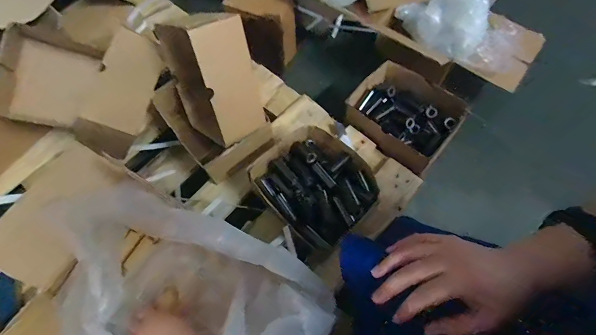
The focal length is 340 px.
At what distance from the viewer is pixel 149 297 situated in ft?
1.618

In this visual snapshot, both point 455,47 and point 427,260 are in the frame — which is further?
point 455,47

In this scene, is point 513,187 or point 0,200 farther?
point 513,187

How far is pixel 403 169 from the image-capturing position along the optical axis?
2.181 feet

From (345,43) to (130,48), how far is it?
0.530 m

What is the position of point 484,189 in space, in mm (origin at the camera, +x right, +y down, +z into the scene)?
(336, 39, 610)

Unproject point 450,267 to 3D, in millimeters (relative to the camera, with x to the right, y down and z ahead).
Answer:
(138, 91, 305)

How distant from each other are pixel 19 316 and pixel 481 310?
0.589 metres

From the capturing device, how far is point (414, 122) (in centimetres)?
68.2

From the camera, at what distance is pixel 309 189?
0.579 metres

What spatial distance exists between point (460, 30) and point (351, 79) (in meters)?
0.302

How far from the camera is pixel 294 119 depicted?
2.330 feet

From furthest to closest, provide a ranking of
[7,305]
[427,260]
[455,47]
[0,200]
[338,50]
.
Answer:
[338,50] > [455,47] > [7,305] > [0,200] > [427,260]

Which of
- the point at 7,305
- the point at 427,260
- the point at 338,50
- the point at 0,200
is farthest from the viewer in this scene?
the point at 338,50

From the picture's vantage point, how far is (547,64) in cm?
61.7

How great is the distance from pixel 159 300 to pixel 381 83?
23.55 inches

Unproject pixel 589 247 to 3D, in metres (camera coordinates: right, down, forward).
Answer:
(0.260, 0.072, 0.301)

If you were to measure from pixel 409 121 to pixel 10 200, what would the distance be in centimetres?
67.1

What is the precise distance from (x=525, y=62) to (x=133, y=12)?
2.964 ft

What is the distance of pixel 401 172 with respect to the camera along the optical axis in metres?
0.664

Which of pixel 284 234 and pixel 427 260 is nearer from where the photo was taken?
pixel 427 260

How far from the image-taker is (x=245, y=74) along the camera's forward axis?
592 mm

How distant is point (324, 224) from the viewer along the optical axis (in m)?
0.543
